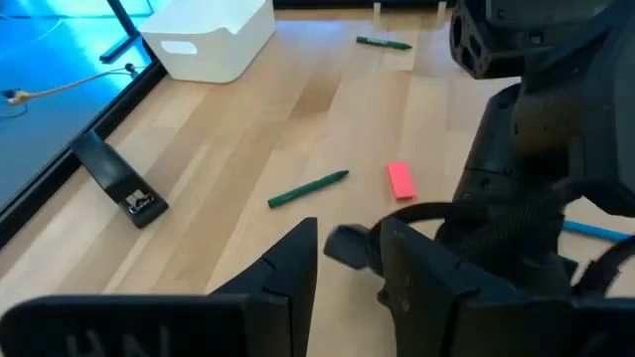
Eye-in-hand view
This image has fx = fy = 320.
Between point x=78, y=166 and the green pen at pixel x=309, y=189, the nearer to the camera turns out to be the green pen at pixel x=309, y=189.
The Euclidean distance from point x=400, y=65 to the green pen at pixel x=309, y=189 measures 9.7 in.
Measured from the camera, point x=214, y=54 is 17.4 in away.
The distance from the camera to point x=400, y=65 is 17.8 in.
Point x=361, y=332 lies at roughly 9.3 in from the camera.
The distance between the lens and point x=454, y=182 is 12.3 in.
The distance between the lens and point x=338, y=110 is 16.0 in.
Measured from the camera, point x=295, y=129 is 15.5 in away.
